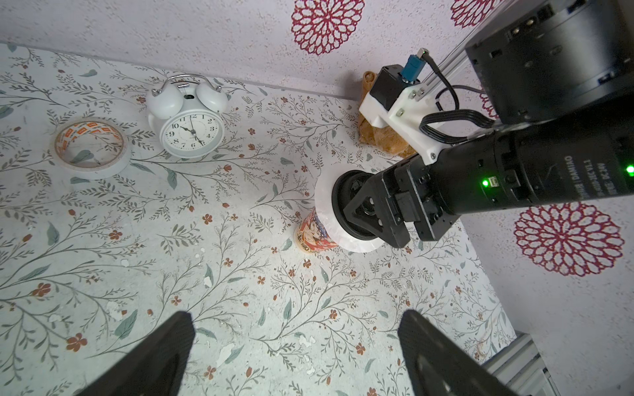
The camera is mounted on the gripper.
If this photo were printed mirror-reversed across a two-page spread, which page would the white alarm clock be on, left or right?
Right
If the white alarm clock were slid straight up to the top edge of the photo, would it still be in the right half?
No
